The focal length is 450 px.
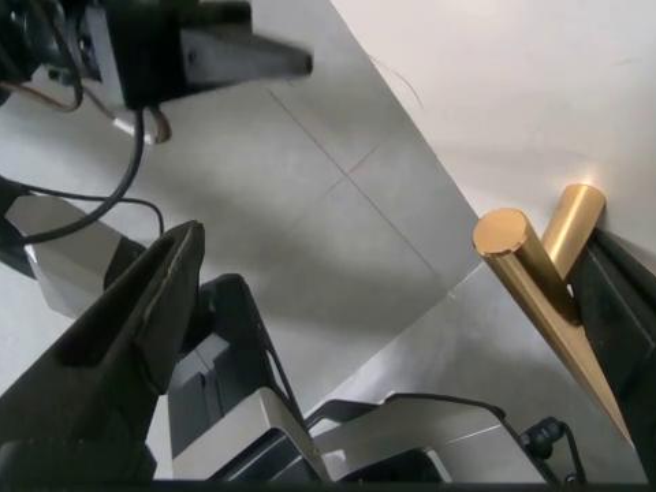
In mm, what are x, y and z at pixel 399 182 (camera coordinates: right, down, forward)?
(111, -97, 678)

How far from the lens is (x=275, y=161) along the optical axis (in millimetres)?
626

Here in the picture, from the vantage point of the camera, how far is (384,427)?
0.754m

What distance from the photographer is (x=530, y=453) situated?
0.686 meters

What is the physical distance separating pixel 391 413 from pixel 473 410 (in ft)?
0.457

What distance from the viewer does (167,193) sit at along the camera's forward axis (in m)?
0.635

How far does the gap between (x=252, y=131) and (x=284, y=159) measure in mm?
61

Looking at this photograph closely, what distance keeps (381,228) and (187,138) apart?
33.0cm

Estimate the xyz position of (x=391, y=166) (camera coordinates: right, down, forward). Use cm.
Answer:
(9.6, -11.8, 65.6)

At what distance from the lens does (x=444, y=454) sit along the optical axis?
2.294 ft

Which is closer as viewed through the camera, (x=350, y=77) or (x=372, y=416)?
(x=350, y=77)

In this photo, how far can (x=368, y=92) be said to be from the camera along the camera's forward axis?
0.582 m

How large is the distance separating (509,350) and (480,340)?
0.207ft

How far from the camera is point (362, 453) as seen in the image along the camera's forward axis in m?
0.731

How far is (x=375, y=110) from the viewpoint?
0.599 meters

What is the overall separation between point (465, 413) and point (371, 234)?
1.091ft

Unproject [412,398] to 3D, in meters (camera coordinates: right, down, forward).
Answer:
(0.150, 0.269, 0.777)

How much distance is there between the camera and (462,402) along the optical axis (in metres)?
0.736

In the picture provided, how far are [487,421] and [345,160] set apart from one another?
468 millimetres
